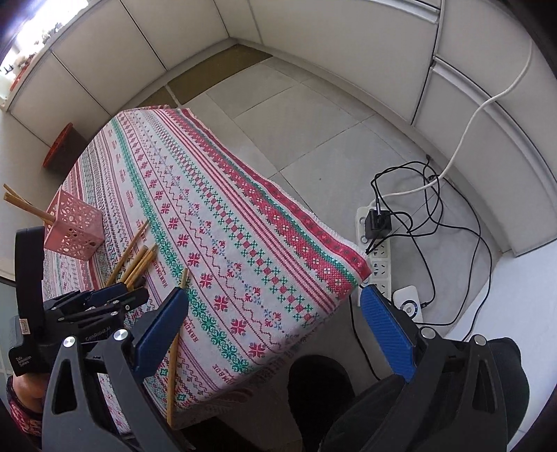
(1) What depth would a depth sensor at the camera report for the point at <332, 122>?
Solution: 56.1 centimeters
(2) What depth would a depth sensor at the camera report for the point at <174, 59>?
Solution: 79.4 centimeters
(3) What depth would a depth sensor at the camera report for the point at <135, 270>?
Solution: 22.7 centimeters
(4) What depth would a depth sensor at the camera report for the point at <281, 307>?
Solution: 18.5 centimeters
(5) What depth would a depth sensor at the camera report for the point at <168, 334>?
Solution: 8.1 centimeters
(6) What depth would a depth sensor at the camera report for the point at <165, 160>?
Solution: 28.2 centimeters
